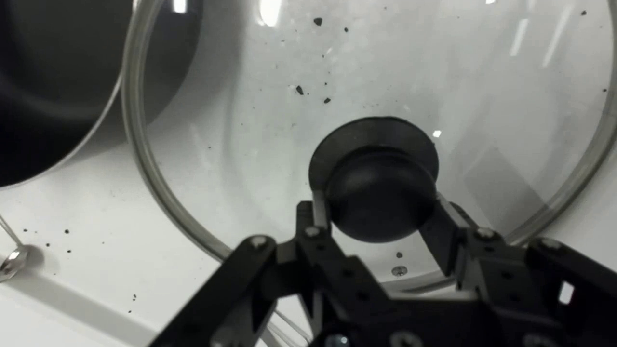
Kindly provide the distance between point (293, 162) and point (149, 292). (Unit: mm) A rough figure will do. Approximately 201 mm.
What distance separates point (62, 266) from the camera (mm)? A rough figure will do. Approximately 348 mm.
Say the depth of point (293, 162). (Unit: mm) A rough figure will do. Approximately 284 mm.
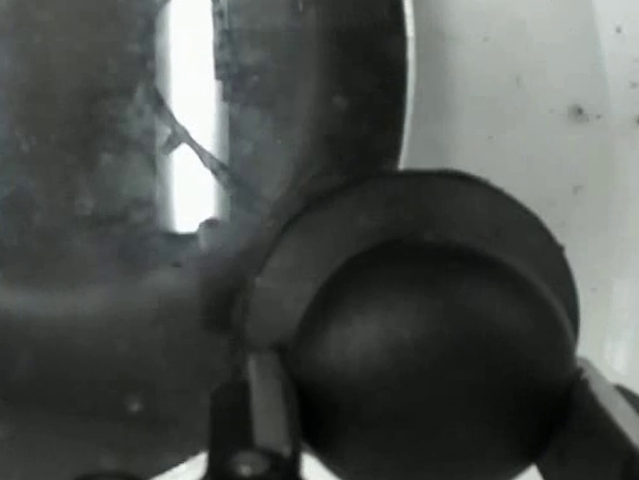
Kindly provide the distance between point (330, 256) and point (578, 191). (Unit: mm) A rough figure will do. Approximately 205 mm.
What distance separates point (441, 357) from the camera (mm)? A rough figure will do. Approximately 152 mm.
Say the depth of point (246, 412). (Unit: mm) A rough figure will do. Approximately 143 mm.
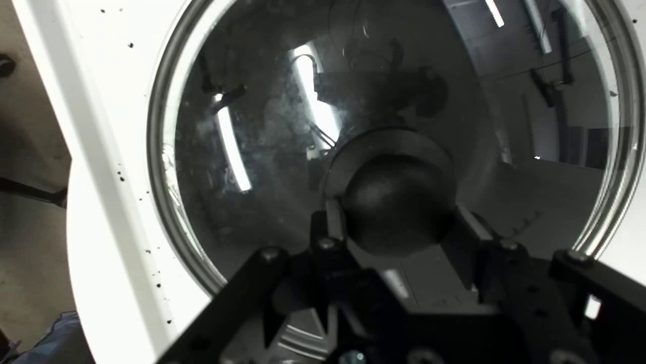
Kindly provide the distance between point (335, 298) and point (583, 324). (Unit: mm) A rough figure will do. Approximately 84 mm.
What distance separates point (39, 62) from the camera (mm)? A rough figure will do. Approximately 307 mm.
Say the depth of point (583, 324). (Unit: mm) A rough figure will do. Approximately 119 mm.
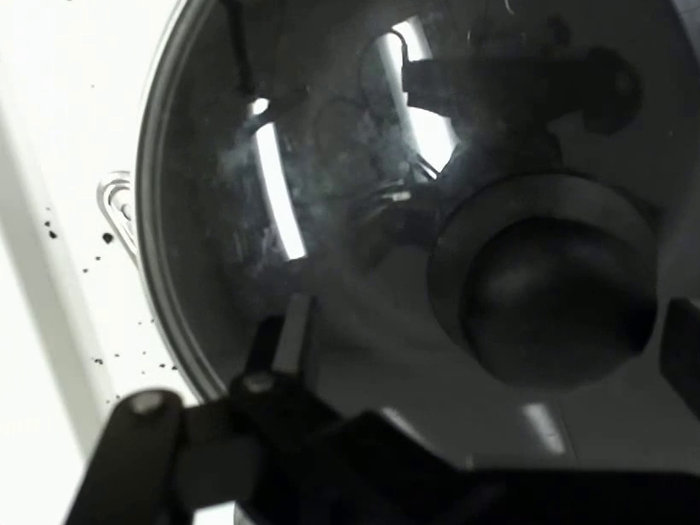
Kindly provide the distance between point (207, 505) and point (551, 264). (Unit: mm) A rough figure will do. Approximately 93 mm.
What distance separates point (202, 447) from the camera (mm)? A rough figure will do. Approximately 109 mm.
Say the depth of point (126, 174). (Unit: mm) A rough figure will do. Approximately 333 mm.
